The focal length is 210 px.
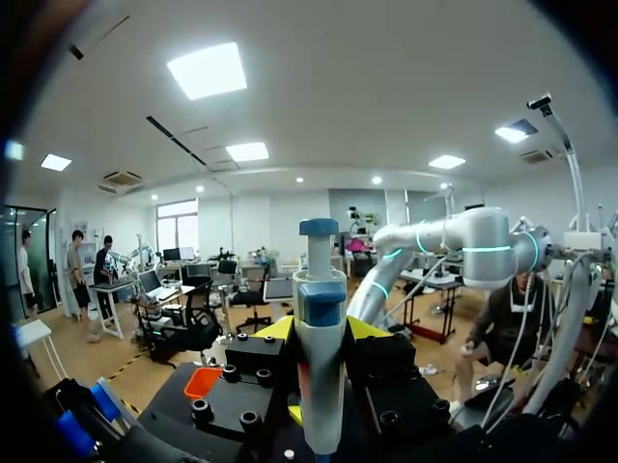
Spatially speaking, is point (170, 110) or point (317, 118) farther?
point (317, 118)

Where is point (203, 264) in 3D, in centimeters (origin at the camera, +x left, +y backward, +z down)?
(296.6, -464.1, 59.3)

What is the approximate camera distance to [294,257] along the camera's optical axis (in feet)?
16.088

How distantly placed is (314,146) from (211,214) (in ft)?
10.614

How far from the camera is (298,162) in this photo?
12.069ft

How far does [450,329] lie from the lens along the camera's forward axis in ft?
6.825

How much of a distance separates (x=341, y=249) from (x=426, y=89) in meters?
4.320

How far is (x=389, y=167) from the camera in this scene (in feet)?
13.073

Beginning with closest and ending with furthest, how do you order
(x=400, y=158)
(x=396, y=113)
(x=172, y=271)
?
(x=396, y=113), (x=400, y=158), (x=172, y=271)

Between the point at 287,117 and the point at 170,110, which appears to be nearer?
the point at 170,110

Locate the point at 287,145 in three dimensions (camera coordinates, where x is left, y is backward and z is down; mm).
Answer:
(485, -2854, -1470)

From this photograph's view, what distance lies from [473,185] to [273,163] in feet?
17.591

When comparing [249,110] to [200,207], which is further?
[200,207]

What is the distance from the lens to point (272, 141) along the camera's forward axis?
2668 millimetres

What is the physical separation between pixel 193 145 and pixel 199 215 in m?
2.783

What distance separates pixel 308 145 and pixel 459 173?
3.748 m

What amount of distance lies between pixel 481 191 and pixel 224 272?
689.3 centimetres

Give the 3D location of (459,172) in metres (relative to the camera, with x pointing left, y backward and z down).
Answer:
(-3.361, -3.891, -1.673)

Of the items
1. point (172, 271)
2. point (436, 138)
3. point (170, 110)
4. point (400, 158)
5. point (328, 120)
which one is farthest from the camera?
point (172, 271)

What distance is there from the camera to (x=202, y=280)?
4552 mm

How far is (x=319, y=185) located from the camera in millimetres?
5039

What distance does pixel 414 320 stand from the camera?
247.7 cm

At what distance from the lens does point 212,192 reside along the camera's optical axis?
446.8 cm
